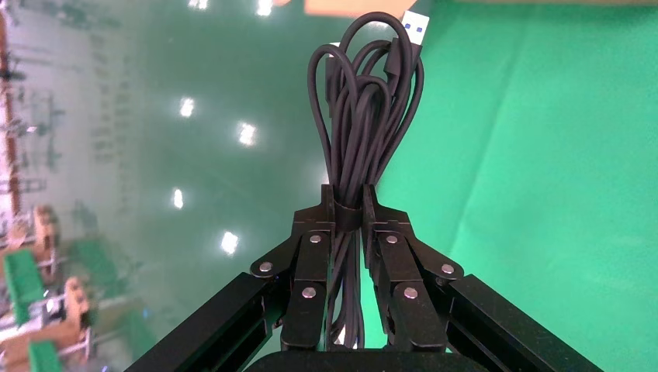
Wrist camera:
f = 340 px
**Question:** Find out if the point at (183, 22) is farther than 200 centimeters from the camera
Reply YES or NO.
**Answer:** NO

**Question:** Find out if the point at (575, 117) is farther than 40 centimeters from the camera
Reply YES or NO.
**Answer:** NO

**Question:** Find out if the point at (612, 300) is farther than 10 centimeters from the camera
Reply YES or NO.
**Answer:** YES

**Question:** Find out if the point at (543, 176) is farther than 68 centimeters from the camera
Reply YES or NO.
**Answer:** NO

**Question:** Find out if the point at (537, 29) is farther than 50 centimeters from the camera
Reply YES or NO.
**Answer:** NO

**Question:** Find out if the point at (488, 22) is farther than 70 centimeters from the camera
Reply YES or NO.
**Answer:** NO

